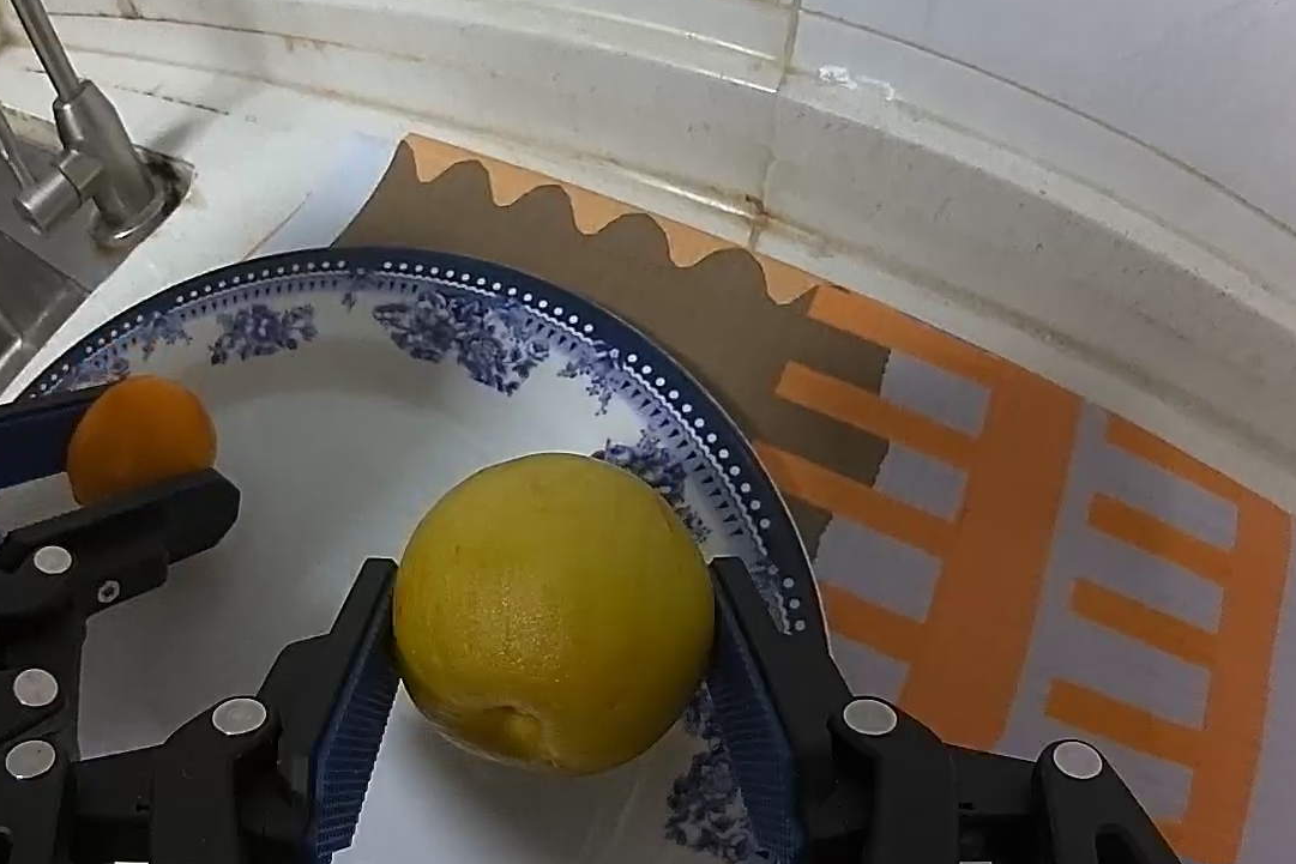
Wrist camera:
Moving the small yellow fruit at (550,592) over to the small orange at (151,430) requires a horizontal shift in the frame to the left.
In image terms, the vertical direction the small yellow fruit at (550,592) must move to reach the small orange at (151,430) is up.
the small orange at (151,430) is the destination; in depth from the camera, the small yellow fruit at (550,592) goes farther
